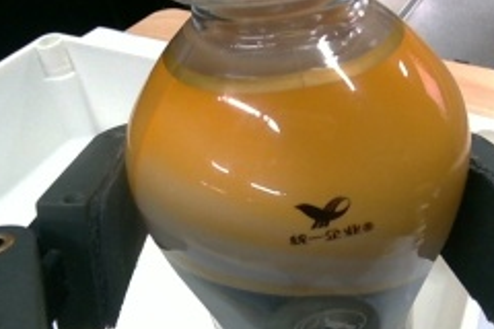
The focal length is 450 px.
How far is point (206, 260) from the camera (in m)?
0.072
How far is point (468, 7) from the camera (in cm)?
188.3
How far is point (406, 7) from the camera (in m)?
1.965
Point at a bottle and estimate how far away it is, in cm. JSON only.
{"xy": [299, 134], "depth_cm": 6.4}
